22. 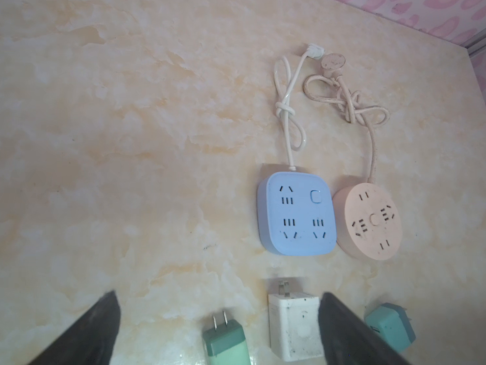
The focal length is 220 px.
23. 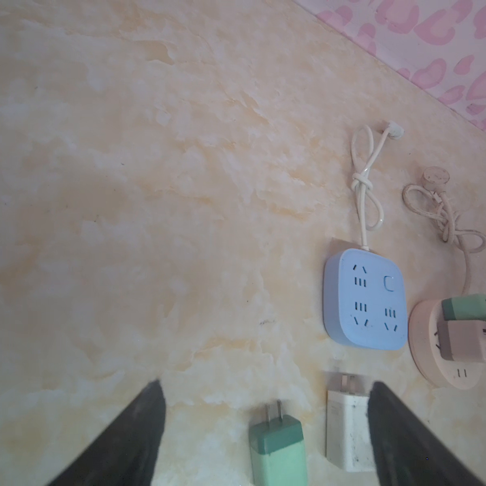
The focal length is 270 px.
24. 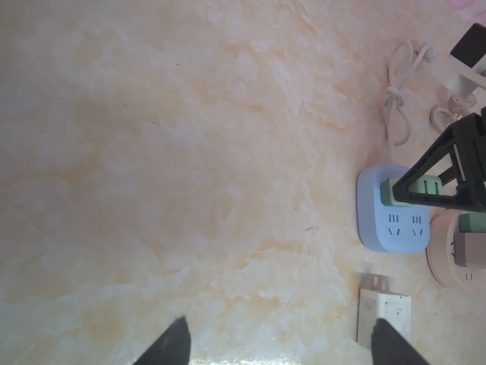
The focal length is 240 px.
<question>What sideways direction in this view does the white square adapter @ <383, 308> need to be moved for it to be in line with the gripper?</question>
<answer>left</answer>
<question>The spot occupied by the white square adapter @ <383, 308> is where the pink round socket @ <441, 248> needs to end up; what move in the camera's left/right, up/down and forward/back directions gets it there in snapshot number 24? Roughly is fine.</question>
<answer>left: 11cm; down: 4cm; back: 7cm</answer>
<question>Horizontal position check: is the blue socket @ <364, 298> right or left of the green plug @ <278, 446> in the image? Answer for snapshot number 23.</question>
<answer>right</answer>
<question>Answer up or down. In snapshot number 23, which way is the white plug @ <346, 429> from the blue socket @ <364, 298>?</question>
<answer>down</answer>
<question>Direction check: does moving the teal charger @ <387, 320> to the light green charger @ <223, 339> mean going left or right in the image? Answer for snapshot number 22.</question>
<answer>left</answer>
